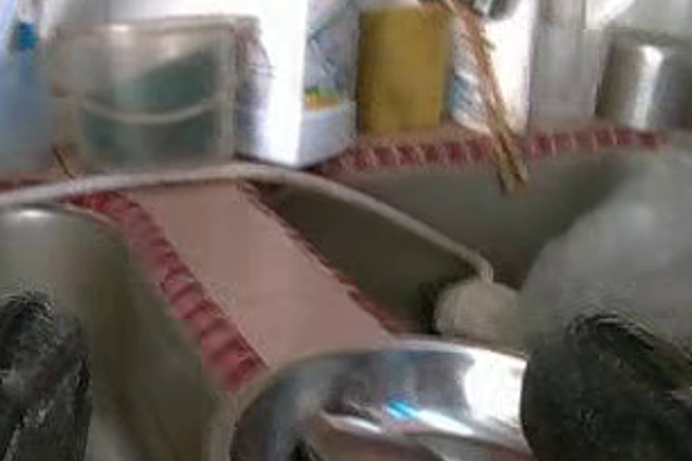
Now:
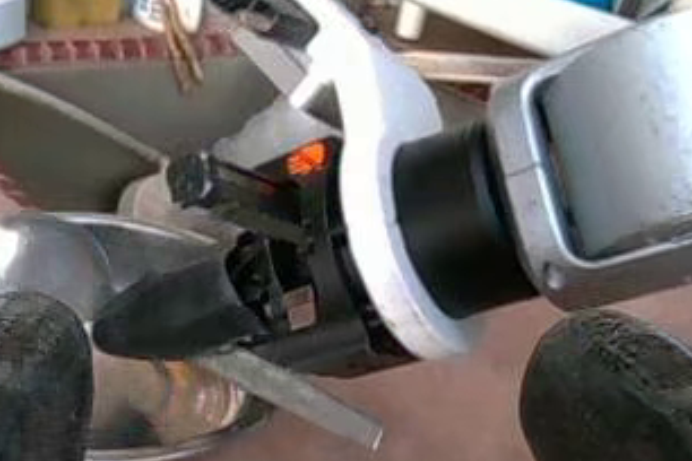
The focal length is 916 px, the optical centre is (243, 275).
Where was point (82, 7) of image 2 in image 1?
[405, 112]
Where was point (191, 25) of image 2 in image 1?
[517, 126]
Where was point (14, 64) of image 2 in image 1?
[342, 171]
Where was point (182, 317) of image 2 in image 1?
out of view
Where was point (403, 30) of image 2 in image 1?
out of view
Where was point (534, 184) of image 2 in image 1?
out of view
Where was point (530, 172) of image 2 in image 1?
out of view
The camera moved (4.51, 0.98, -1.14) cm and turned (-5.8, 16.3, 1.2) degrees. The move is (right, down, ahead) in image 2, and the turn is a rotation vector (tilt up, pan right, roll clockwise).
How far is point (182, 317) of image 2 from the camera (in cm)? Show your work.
Match in image 1: out of view, so can't triangulate
Estimated depth ≈ 26.9 cm
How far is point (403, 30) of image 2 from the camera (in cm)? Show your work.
Match in image 1: out of view, so can't triangulate
Estimated depth ≈ 80.5 cm
